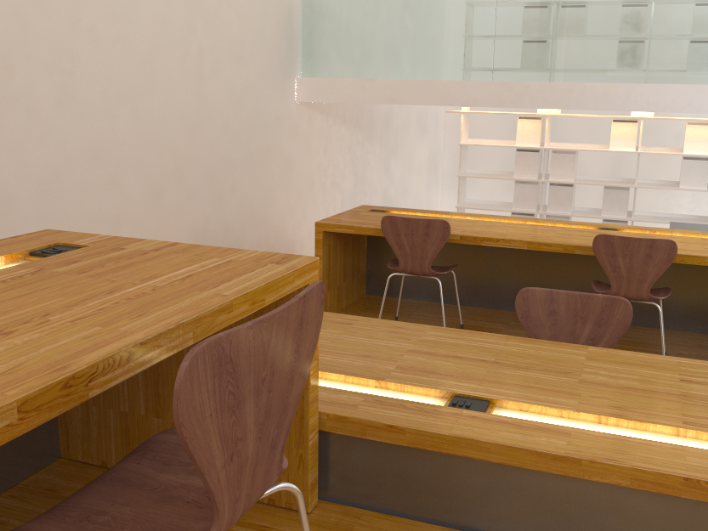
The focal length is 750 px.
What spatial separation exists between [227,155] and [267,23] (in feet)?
4.20

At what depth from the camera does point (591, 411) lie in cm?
180

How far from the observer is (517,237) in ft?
13.1

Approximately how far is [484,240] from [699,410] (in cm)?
225

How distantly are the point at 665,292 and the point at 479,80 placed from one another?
332 centimetres

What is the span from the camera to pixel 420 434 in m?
1.70

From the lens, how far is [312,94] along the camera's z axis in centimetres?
701

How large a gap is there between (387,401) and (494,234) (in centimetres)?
238

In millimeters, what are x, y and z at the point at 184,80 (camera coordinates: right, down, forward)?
(-1214, -1325, 5425)

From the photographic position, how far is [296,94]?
707 centimetres

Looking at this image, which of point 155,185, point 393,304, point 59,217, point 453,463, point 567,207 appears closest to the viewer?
point 453,463

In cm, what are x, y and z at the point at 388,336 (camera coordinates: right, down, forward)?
(11, 22, 233)

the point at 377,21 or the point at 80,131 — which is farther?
the point at 377,21

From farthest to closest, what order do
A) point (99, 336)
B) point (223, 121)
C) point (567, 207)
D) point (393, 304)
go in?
point (567, 207) → point (223, 121) → point (393, 304) → point (99, 336)

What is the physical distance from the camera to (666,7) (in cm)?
585

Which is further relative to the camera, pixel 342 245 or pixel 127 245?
pixel 342 245

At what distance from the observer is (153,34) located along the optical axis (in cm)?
505

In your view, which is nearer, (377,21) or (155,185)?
(155,185)

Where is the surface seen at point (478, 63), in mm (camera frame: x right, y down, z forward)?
(1077, -1755, 6490)

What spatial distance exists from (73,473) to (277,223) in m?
5.12

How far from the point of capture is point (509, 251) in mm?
4692

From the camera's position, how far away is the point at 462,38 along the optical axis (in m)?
6.50

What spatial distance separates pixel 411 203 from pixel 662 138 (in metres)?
3.80
